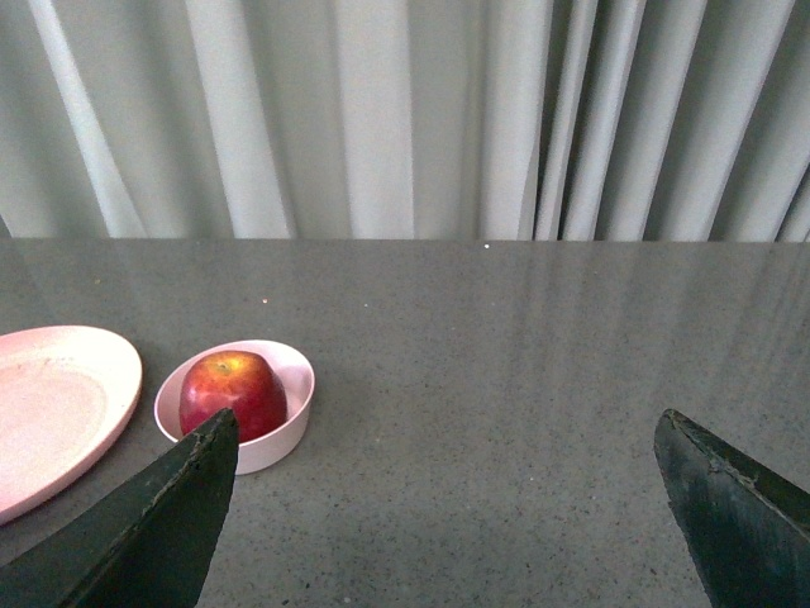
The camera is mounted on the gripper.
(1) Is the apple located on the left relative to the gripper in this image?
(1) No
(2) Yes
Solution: (2)
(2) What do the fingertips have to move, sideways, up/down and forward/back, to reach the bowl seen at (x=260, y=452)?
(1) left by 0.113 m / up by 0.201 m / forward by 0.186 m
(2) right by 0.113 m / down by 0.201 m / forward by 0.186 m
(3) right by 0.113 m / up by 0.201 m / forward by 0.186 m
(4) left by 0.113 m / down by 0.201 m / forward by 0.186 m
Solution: (4)
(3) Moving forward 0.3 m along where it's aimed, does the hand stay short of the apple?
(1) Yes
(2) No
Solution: (2)
